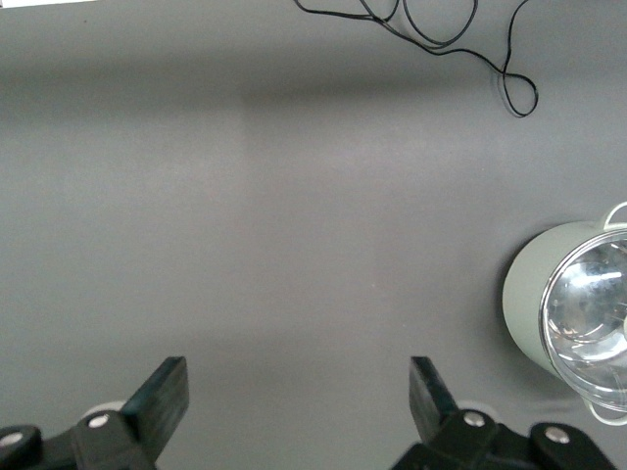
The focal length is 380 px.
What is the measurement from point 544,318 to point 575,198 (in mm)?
238

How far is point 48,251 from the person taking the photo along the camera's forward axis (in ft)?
2.144

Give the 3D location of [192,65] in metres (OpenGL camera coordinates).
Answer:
(-0.204, 0.283, -0.621)

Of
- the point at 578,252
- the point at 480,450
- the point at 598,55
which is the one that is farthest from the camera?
the point at 598,55

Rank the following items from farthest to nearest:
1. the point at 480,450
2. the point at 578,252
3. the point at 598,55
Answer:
1. the point at 598,55
2. the point at 578,252
3. the point at 480,450

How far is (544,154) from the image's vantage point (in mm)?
612

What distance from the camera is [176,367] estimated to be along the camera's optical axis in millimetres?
147

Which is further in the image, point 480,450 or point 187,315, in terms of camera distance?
point 187,315

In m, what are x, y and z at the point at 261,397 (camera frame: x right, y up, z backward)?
(-0.096, -0.281, -0.659)

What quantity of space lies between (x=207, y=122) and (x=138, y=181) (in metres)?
0.154

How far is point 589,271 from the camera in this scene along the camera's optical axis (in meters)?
0.557

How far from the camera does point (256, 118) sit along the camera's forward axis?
2.047 ft

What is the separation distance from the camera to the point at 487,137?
61.4 cm

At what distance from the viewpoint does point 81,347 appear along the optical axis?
0.664 metres

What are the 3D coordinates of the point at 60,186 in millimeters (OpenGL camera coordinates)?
(-439, 86, -644)

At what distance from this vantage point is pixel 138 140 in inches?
24.94

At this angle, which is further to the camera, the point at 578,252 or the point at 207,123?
the point at 207,123

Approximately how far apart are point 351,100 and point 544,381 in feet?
1.886

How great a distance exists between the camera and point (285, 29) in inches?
24.10

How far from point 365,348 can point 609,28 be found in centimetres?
64.4

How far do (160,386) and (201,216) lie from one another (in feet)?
1.757

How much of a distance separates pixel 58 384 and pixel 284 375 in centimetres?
40.7

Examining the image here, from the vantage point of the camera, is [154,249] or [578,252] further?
[154,249]
